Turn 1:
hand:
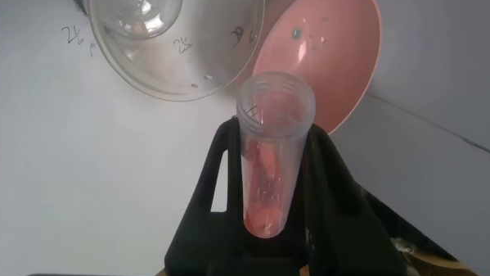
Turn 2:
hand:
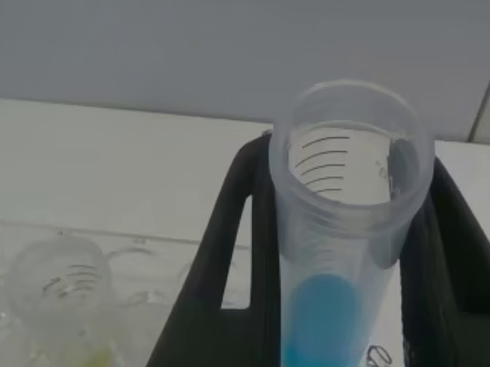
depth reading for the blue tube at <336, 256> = 10.4 cm
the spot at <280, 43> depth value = 35.3 cm
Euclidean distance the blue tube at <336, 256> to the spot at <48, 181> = 30.2 cm
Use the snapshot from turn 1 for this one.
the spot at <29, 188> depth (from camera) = 22.3 cm
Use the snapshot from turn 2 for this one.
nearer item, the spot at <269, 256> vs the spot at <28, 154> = The spot at <269, 256>
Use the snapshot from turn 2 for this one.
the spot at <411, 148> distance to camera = 10.7 cm
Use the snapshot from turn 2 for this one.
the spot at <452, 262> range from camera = 8.6 cm
